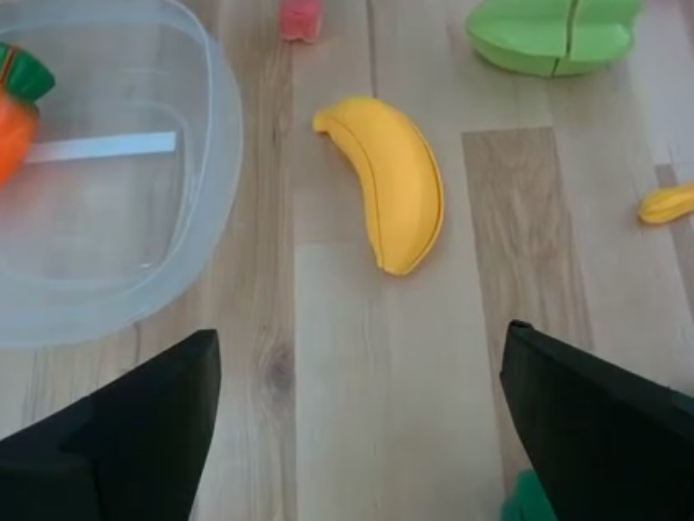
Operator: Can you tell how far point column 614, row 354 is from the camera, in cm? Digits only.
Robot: 24.1
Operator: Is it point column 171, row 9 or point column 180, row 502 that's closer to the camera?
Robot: point column 180, row 502
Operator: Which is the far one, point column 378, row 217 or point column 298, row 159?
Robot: point column 298, row 159
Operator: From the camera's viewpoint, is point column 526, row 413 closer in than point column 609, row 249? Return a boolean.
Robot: True
